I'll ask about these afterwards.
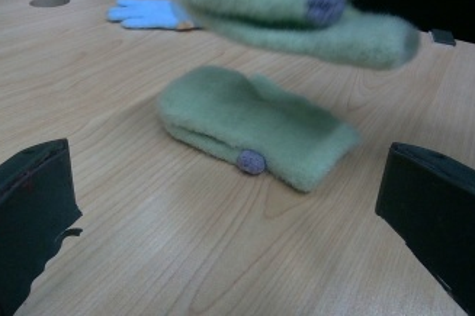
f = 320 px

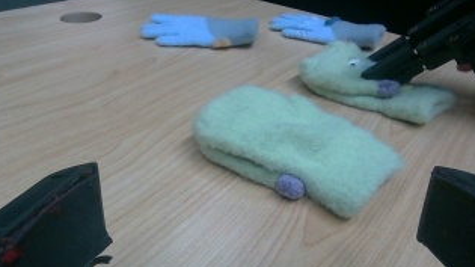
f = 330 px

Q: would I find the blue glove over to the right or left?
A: right
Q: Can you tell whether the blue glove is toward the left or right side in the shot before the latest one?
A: left
